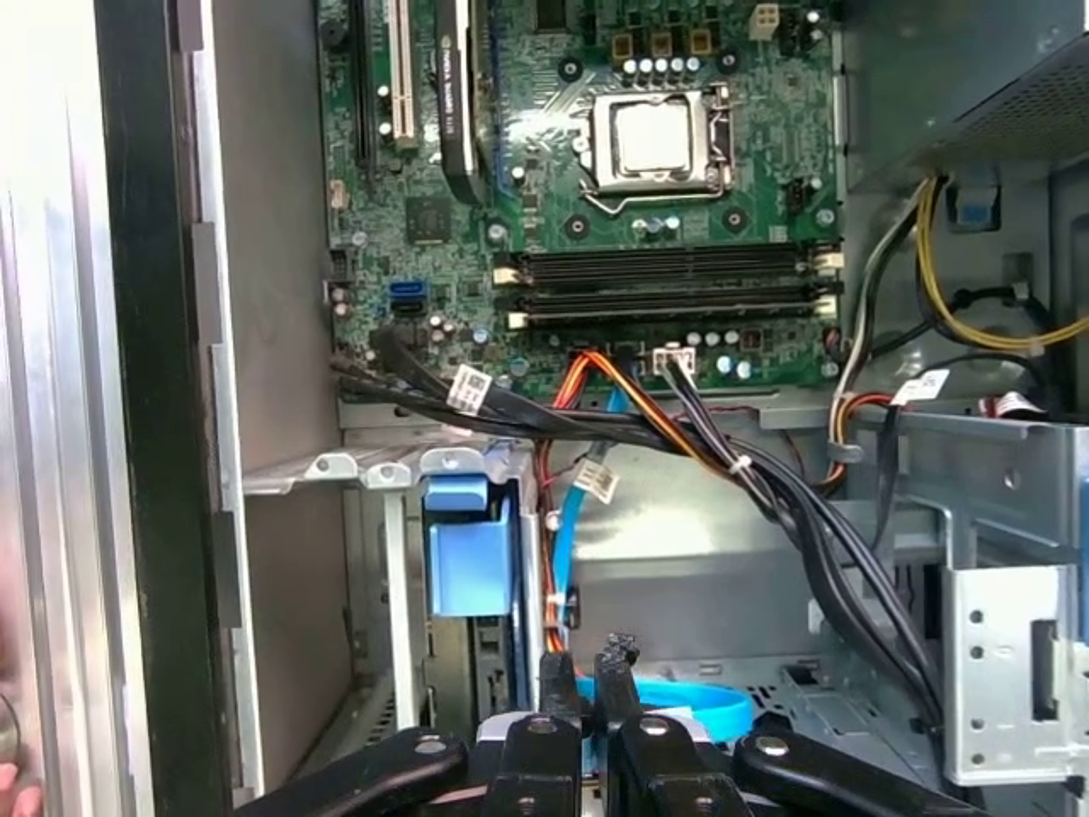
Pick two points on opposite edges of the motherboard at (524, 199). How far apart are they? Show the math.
Real span ~ 24.4 cm
Endpoints: (329, 199), (836, 199)
Apparent span = 836 - 329 = 507 px
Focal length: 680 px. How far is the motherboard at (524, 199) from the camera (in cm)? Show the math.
Depth = focal length * real span / apparent span = 680 * 24.4 / 507 = 32.7 cm
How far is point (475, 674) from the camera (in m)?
0.197
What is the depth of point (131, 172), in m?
0.169
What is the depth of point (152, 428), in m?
0.171
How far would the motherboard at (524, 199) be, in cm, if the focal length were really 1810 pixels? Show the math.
Depth = focal length * real span / apparent span = 1810 * 24.4 / 507 = 87.1 cm
